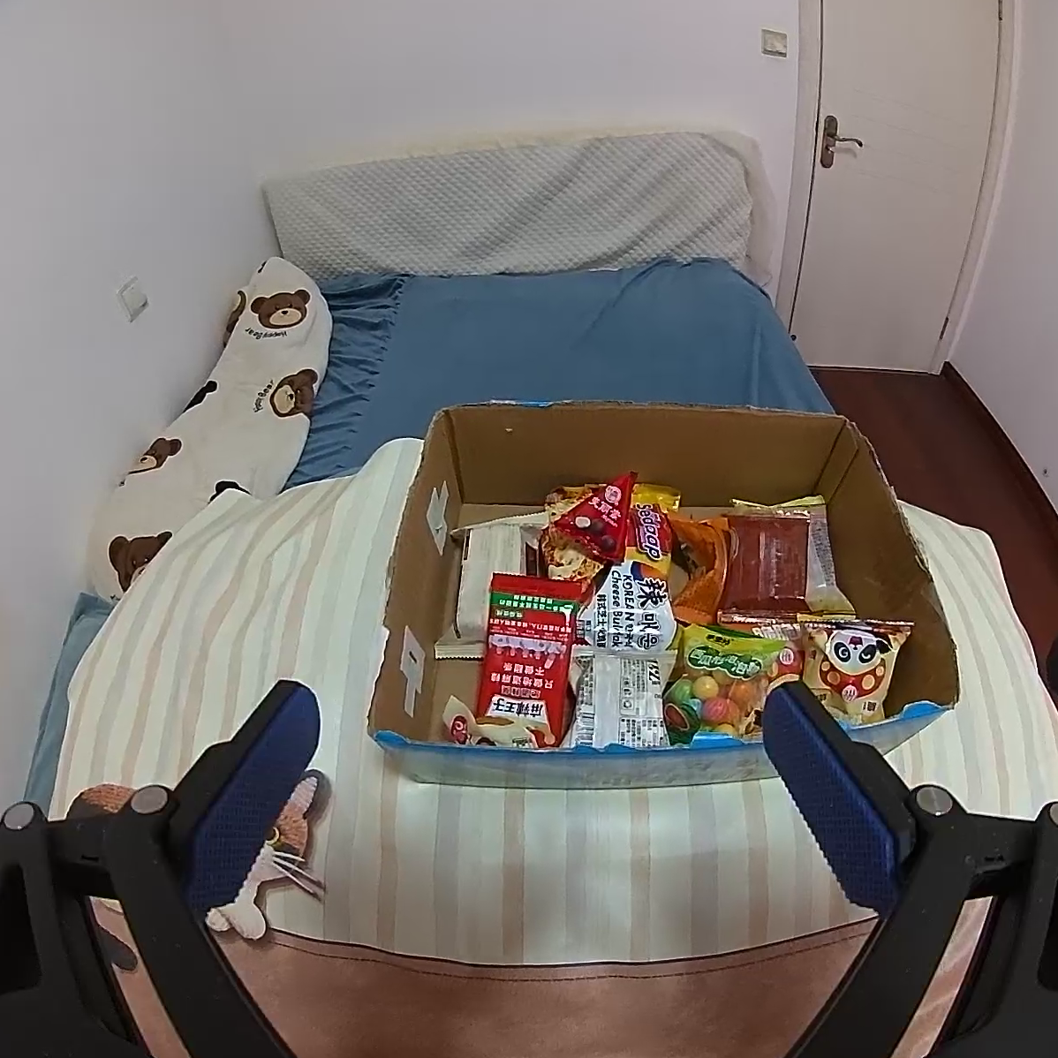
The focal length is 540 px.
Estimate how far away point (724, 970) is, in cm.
24.0
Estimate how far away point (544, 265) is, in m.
1.457
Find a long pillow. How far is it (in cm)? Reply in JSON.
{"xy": [241, 433], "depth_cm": 102.1}
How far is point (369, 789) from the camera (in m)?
0.324
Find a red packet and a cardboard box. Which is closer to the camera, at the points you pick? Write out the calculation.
Red packet: at (600, 520), depth: about 36.9 cm
Cardboard box: at (491, 461), depth: about 42.2 cm
Comparison: 36.9 < 42.2
Closer: red packet
